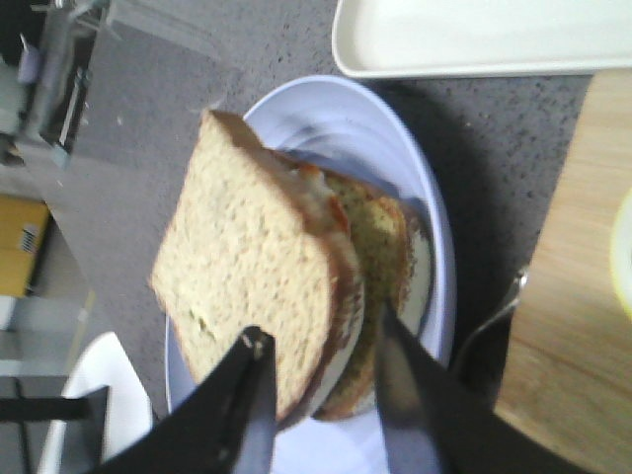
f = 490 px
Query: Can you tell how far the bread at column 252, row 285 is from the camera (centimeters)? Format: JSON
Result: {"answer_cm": 20.0}
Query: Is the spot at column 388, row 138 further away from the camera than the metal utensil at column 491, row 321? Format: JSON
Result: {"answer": true}
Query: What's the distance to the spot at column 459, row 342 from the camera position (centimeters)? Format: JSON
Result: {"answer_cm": 18.9}
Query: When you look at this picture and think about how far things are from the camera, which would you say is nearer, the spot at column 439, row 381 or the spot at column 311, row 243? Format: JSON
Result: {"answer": "spot at column 439, row 381"}
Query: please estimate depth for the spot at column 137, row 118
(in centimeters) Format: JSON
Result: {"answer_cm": 58.5}
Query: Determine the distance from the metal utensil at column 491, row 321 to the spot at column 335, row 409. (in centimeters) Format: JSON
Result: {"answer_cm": 7.2}
